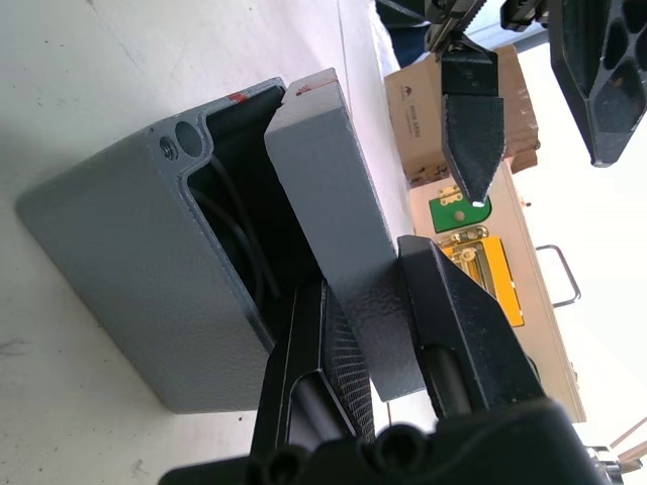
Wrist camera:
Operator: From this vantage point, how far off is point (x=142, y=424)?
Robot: approximately 10.6 cm
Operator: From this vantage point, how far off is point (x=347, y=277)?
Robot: approximately 8.4 cm
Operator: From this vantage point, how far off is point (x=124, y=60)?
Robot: approximately 11.9 cm
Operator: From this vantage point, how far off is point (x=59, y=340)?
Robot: approximately 8.8 cm
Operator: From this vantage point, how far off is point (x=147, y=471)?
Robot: approximately 10.5 cm
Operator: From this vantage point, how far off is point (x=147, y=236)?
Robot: approximately 8.0 cm
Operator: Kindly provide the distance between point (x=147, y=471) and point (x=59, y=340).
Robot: approximately 4.5 cm
